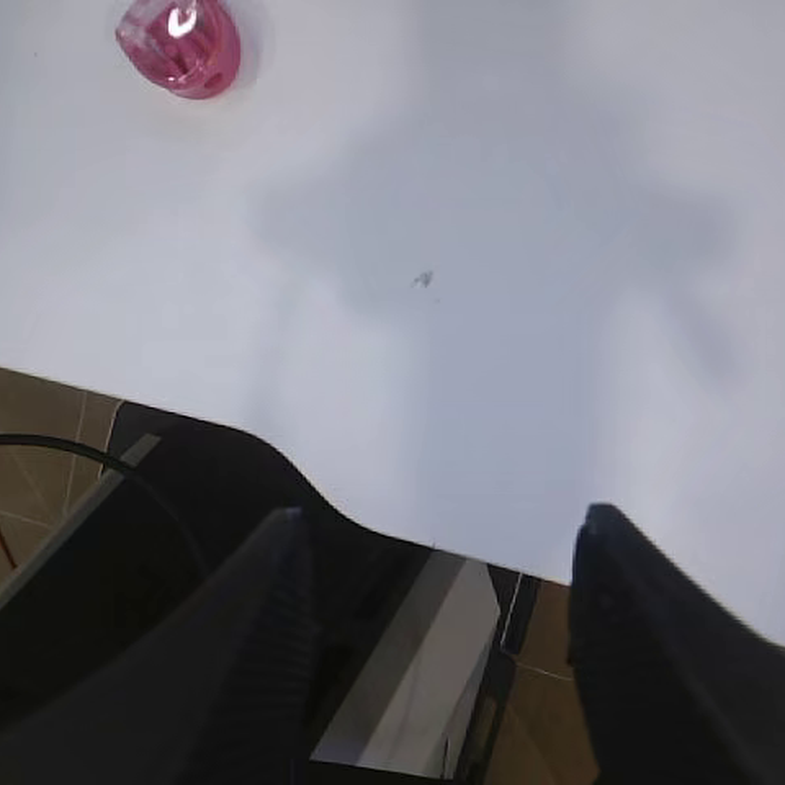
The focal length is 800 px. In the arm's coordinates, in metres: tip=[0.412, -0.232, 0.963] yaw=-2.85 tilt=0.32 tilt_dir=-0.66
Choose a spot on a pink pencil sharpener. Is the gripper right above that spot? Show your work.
Pink pencil sharpener: at (180, 41)
Going straight down, the gripper lands at: (518, 352)
Error right in the image ≈ -0.119 m
Error up in the image ≈ 0.109 m
Image right, in the arm's axes = (cos(yaw), sin(yaw)) = (cos(-2.85), sin(-2.85)) = (-0.958, -0.287)
Image up, in the arm's axes = (-sin(yaw), cos(yaw)) = (0.287, -0.958)
Move = error right * image right + error up * image up = -0.119 * (-0.958, -0.287) + 0.109 * (0.287, -0.958) = (0.145, -0.070) m
New position = tip + move = (0.412, -0.232) + (0.145, -0.070) = (0.557, -0.302) m
Distance to move = sqrt(0.145^2 + (-0.070)^2) = 0.161 m
Lined up (within 0.02 m)? 0.161 >= 0.02, so no
